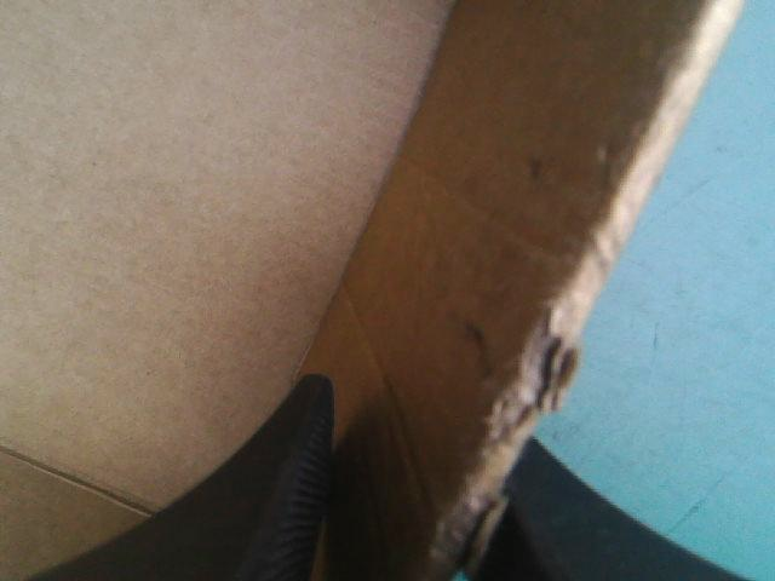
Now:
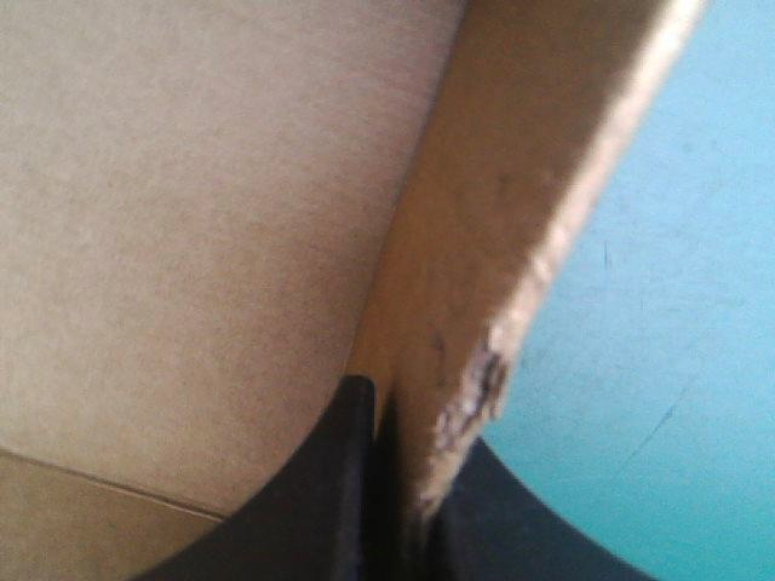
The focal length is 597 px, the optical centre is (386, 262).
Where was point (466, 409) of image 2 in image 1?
moved
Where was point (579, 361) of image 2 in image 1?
[615, 440]
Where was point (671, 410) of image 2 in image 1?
[700, 504]
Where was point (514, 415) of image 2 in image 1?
hidden
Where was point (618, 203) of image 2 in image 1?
[676, 287]
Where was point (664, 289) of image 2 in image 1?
[710, 380]
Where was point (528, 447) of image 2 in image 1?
hidden
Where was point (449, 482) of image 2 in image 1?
on the gripper
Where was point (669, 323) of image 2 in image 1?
[710, 415]
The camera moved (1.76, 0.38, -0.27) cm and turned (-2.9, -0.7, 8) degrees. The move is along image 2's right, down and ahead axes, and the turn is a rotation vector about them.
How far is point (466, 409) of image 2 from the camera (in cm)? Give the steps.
Match in image 1: it moved, so can't triangulate
Depth ≈ 8.0 cm
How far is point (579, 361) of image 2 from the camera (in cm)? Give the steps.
Match in image 1: (615, 440)
Lens distortion: small
Corrected for the turn = (615, 440) rotated by (2.9, 0.7, -8) degrees = (641, 375)
Parallax in x = 641 - 579 = 62 px
Pixels from centre = 641 - 386 = 255 px
Depth = (focal length × move right - pixels from centre × move ahead) / parallax = (597 × 1.76 - 255 × (-0.27)) / 62 = (1050.72 - (-68.85)) / 62 = 1119.57 / 62 = 18.1 cm
